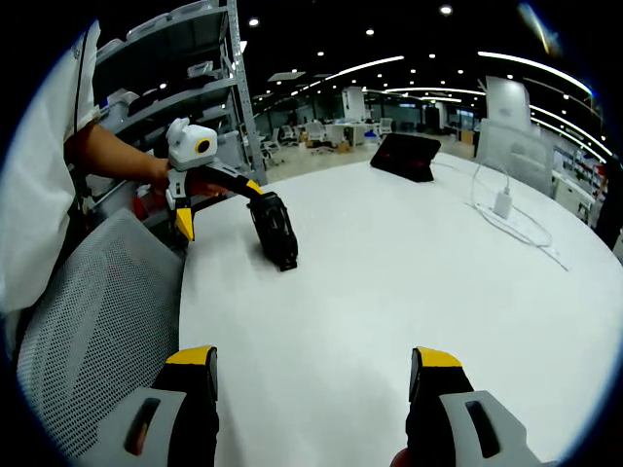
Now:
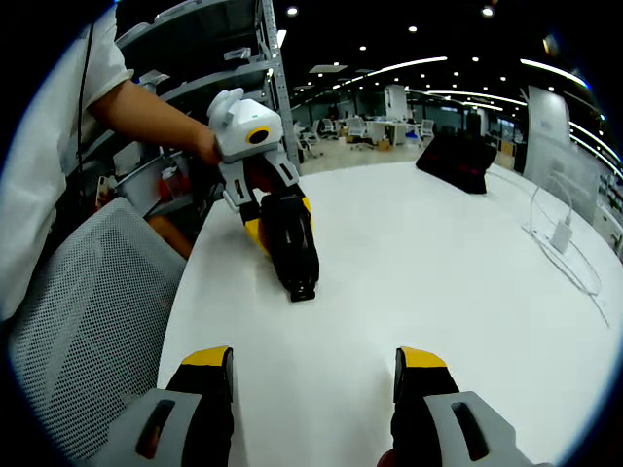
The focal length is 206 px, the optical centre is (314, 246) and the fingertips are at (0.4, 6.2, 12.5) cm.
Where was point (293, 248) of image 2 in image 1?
[278, 232]
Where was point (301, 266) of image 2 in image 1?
[284, 245]
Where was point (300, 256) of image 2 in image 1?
[283, 238]
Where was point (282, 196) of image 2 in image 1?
[265, 196]
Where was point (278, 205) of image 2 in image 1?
[265, 203]
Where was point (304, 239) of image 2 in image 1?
[285, 226]
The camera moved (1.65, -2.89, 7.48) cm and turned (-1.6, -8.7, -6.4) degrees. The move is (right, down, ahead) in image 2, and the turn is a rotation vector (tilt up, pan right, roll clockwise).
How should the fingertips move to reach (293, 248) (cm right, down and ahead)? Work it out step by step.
In image 1: (278, 232)
Lens distortion: small
With the camera's turn undone = (278, 232) rotated by (1.6, 8.7, 6.4) degrees = (312, 224)
Disparity in y = 224 - 248 = -24 px
Pixels from centre = 224 - 246 = -22 px
Depth = (focal length * move down - pixels from centre * move ahead) / disparity = (206 * (-2.89) - (-22) * 7.48) / (-24) = (-595.34 - (-164.56)) / (-24) = -430.78 / (-24) = 17.9 cm
Right of the camera = (x - centre x) * depth / focal length = (293 - 314) * 17.9 / 206 = -1.8 cm
Down from the camera = (y - centre y) * depth / focal length = (248 - 246) * 17.9 / 206 = 0.2 cm
Offset = (right, down, depth) - fingertips = (-1.8, 0.2, 17.9) - (0.4, 6.2, 12.5) = (-2.2, -6.0, 5.4) cm
Is that point where the fingertips would close? no
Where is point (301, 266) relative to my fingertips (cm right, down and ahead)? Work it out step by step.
In image 1: (284, 245)
Lens distortion: small
With the camera's turn undone = (284, 245) rotated by (1.6, 8.7, 6.4) degrees = (316, 238)
Disparity in y = 238 - 266 = -28 px
Pixels from centre = 238 - 246 = -8 px
Depth = (focal length * move down - pixels from centre * move ahead) / disparity = (206 * (-2.89) - (-8) * 7.48) / (-28) = (-595.34 - (-59.84)) / (-28) = -535.5 / (-28) = 19.1 cm
Right of the camera = (x - centre x) * depth / focal length = (301 - 314) * 19.1 / 206 = -1.2 cm
Down from the camera = (y - centre y) * depth / focal length = (266 - 246) * 19.1 / 206 = 1.9 cm
Offset = (right, down, depth) - fingertips = (-1.2, 1.9, 19.1) - (0.4, 6.2, 12.5) = (-1.6, -4.3, 6.6) cm
Is that point where the fingertips would close? no
